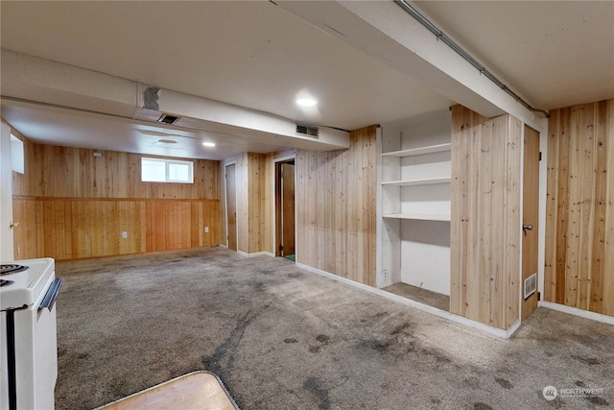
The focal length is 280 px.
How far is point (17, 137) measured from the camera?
4180 mm

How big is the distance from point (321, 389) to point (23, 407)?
1.52m

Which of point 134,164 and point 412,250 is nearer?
point 412,250

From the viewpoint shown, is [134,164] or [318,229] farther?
[134,164]

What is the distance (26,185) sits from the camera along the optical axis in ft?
15.3

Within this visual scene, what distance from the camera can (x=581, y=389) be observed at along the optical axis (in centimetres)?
184

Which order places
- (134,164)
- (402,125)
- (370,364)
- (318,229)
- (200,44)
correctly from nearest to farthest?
(200,44)
(370,364)
(402,125)
(318,229)
(134,164)

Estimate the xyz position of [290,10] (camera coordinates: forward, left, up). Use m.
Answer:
(1.14, 0.07, 0.79)

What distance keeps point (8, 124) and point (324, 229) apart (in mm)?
4488

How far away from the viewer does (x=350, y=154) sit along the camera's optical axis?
4.07 meters

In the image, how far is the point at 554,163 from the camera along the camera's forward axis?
305 cm

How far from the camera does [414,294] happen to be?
11.7 feet

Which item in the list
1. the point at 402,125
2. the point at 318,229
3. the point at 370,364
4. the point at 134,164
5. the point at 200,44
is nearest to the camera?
the point at 200,44

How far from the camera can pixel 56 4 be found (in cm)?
139

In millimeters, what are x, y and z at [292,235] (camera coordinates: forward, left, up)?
(6152, 325, -671)

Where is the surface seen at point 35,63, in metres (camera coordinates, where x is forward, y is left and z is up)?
(1.91, 1.84, 0.96)

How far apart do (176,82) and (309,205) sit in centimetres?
295

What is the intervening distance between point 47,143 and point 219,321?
495 centimetres

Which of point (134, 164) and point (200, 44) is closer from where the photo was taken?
point (200, 44)

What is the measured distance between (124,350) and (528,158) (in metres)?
4.07

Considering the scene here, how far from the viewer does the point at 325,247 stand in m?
4.53

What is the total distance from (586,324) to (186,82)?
433 cm

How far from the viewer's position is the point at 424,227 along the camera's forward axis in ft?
12.3
